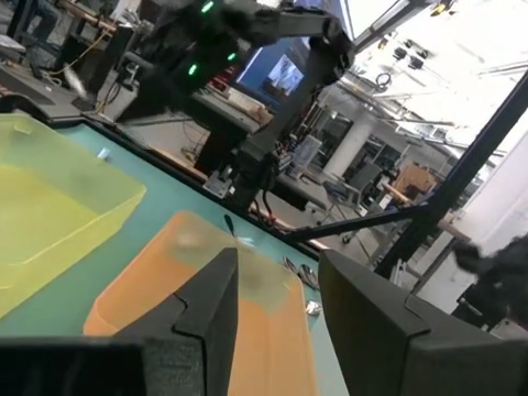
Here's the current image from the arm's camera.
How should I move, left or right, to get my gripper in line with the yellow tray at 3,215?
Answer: left
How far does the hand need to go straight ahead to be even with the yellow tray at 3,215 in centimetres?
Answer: 25.9
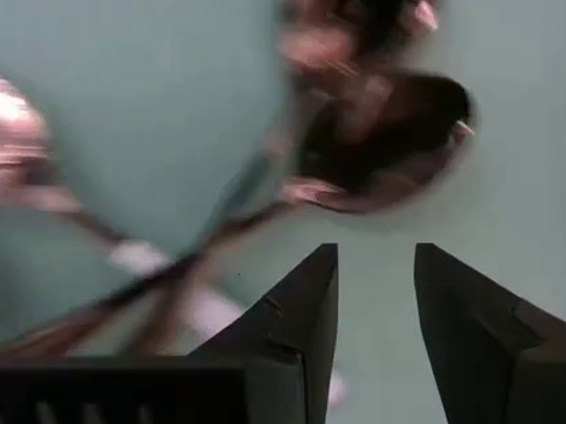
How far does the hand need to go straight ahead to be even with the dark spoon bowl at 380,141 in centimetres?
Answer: 5.7
